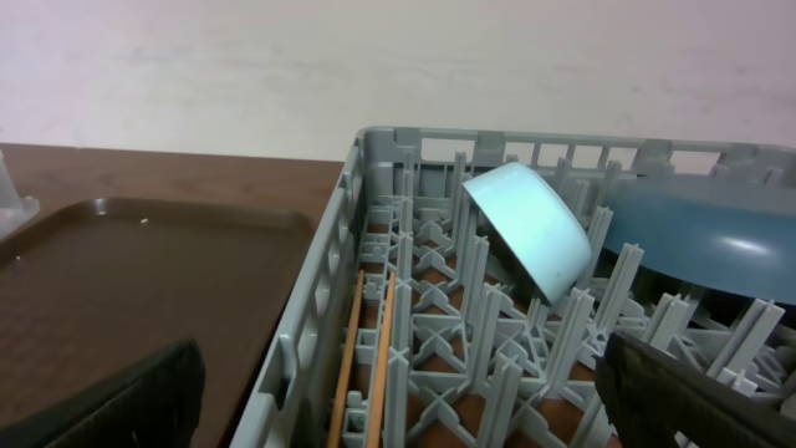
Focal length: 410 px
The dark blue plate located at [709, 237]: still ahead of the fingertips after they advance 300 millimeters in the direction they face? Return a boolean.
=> false
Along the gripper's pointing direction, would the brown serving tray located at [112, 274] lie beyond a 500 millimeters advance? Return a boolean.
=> false
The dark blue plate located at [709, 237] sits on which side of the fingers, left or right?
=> Right.
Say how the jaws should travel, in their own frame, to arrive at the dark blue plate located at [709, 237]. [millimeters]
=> Move 211 millimeters right, 50 millimeters down and 170 millimeters forward.
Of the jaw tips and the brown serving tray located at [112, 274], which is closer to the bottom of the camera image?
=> The jaw tips are closer to the bottom edge than the brown serving tray located at [112, 274].
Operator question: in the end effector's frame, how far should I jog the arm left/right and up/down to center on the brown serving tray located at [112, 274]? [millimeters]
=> It's 265 millimeters left and 128 millimeters down.
